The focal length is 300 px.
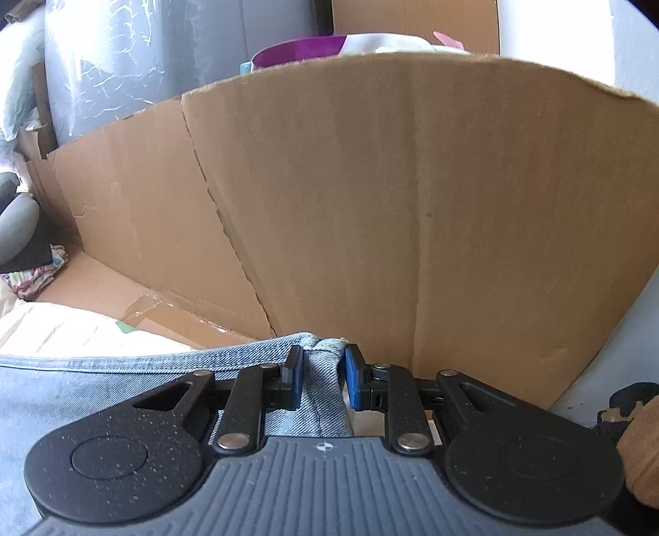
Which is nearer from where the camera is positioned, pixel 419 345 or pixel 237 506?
pixel 237 506

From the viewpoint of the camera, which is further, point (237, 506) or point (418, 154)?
point (418, 154)

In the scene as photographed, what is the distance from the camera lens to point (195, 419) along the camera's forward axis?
68 mm

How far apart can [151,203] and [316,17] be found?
0.391 m

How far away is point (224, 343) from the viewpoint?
0.867 ft

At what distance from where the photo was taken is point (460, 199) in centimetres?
9.6

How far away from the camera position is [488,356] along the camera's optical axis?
0.139 metres

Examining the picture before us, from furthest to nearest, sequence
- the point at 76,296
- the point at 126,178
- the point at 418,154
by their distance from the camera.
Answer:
the point at 76,296, the point at 126,178, the point at 418,154

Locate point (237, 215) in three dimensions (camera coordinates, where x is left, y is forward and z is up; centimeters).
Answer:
(4.8, 16.0, 3.6)

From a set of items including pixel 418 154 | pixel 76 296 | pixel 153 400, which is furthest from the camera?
pixel 76 296

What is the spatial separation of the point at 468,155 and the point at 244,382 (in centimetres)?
9.8

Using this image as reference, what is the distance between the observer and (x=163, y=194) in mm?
204

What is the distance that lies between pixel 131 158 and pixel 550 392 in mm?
355

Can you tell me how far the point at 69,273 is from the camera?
42.2cm

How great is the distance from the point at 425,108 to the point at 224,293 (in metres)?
0.201

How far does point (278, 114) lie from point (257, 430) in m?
0.105

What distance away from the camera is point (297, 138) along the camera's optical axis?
107 mm

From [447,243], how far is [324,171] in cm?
5.4

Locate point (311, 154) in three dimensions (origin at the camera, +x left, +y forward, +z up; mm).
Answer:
(5, 110, 48)

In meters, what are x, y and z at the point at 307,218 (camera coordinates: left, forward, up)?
(0.008, 0.136, 0.028)

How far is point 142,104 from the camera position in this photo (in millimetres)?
258

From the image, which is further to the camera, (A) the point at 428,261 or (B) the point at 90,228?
(B) the point at 90,228

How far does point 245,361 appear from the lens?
16.1 centimetres
